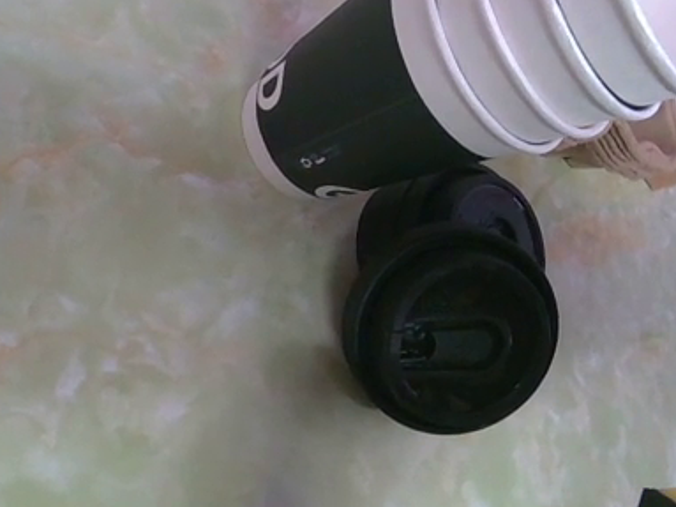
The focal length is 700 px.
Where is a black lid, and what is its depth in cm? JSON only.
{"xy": [450, 315], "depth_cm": 27.3}
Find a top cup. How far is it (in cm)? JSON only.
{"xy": [666, 22], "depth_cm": 20.8}
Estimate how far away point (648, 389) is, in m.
0.51
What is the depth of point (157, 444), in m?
0.24
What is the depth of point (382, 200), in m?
0.33
